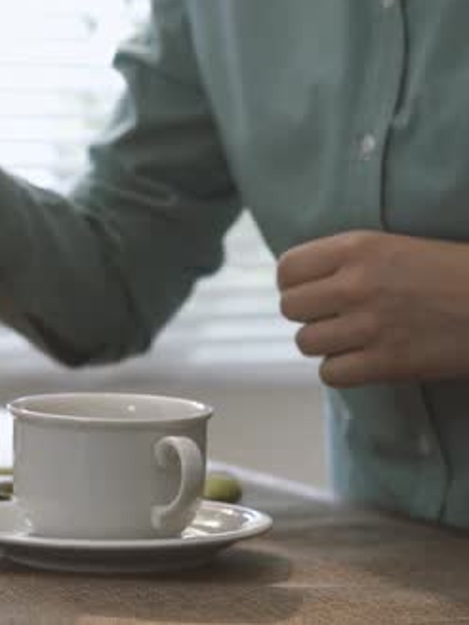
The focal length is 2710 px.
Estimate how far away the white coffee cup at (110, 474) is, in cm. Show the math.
Endpoints: (12, 465), (206, 465)
Physical size ≈ 8.6 cm
Apparent size = 206 − 12 = 194 px
Depth = focal length × physical size / apparent size = 2710 × 8.6 / 194 = 120.1 cm
